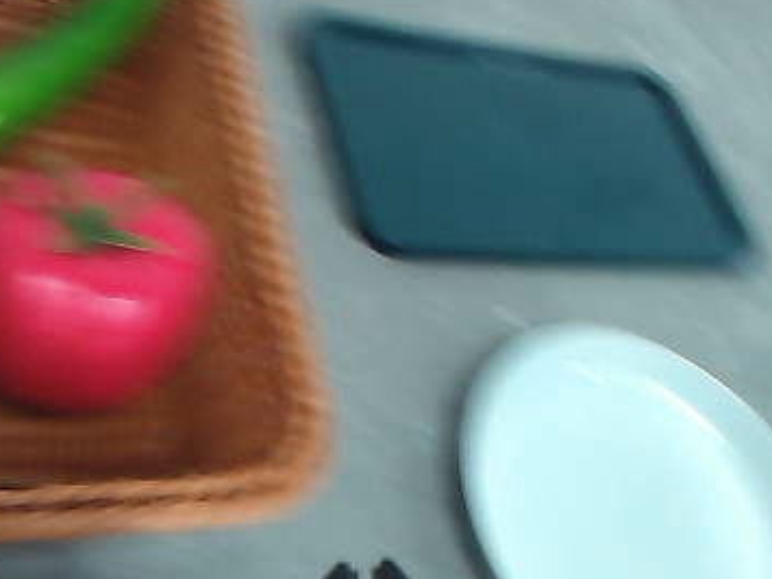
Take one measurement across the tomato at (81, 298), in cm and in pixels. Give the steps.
Actual size ≈ 7.6 cm
Endpoints: (81, 173), (81, 410)
Apparent size = 410 - 173 = 237 px
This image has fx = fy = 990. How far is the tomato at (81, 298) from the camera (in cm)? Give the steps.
Distance = focal length · actual size / apparent size = 990 · 7.6 / 237 = 31.7 cm
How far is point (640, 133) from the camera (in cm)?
61.2
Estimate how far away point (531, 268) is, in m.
0.504
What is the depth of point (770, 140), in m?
0.680
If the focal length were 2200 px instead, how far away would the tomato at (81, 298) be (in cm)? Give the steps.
Distance = focal length · actual size / apparent size = 2200 · 7.6 / 237 = 70.5 cm
